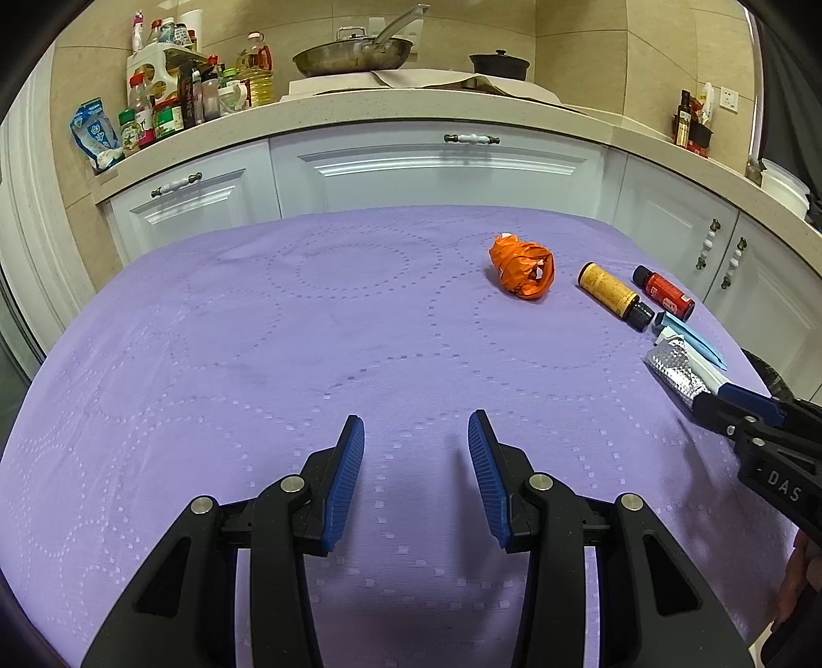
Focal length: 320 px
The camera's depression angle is 41°.
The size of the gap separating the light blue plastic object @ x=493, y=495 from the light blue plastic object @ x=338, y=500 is 0.04 metres.
